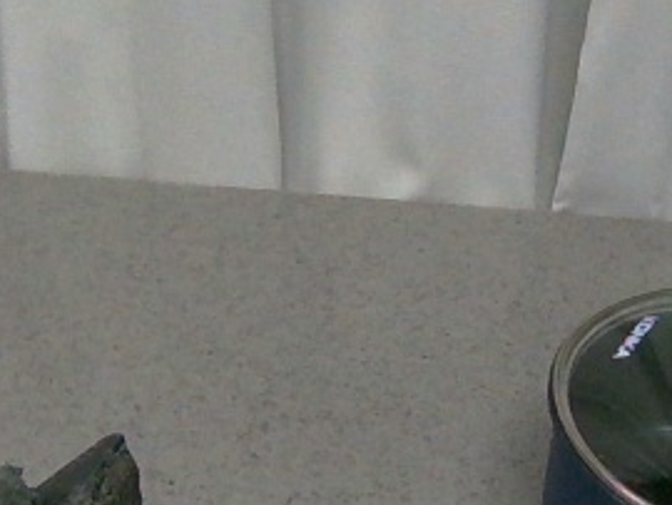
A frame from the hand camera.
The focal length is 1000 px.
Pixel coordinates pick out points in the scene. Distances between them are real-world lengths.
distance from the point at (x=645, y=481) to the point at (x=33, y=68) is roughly 0.531 metres
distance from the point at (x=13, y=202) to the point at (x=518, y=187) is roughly 0.356 metres
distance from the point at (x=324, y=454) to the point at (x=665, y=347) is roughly 0.179 metres
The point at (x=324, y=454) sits 0.501 metres from the camera.
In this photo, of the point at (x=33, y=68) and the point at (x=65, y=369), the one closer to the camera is the point at (x=65, y=369).
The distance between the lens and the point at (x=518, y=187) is 0.705 metres.
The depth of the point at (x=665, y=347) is 0.429 metres.
